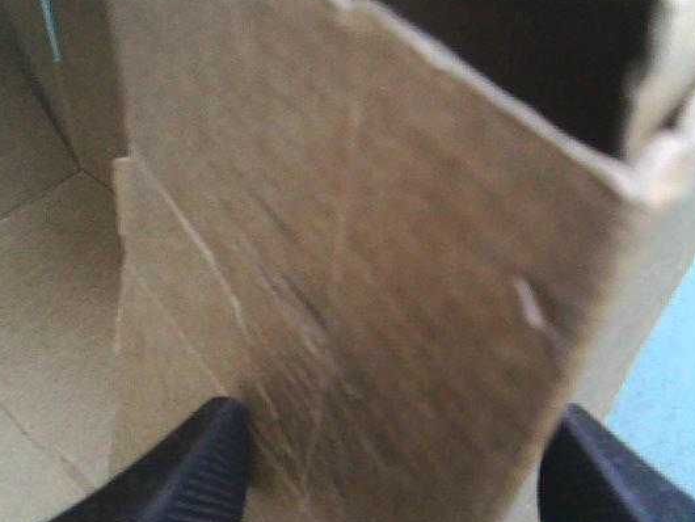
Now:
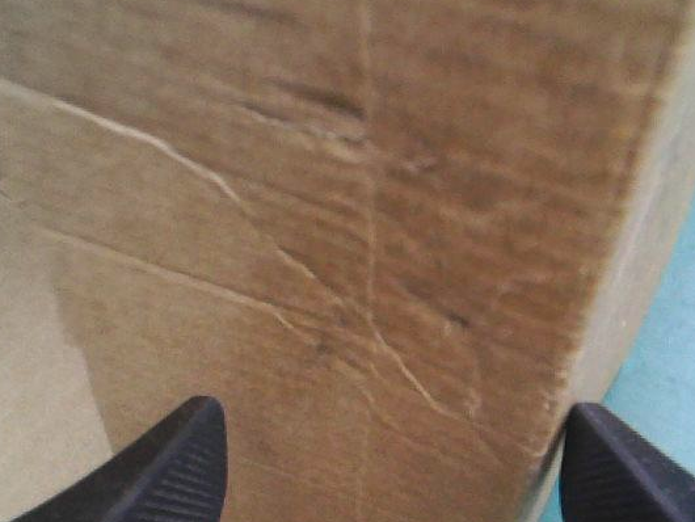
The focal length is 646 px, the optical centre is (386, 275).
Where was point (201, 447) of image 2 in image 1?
on the gripper
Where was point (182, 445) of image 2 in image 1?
on the gripper
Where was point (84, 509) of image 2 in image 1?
on the gripper
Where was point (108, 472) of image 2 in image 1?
on the gripper
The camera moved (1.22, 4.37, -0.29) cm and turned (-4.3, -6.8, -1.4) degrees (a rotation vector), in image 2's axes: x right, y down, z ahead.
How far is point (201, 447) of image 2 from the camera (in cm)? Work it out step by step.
In image 1: it moves with the camera, so can't triangulate
Depth by eye ≈ 10.6 cm
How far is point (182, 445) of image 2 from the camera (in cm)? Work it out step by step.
In image 1: it moves with the camera, so can't triangulate
Depth by eye ≈ 9.9 cm
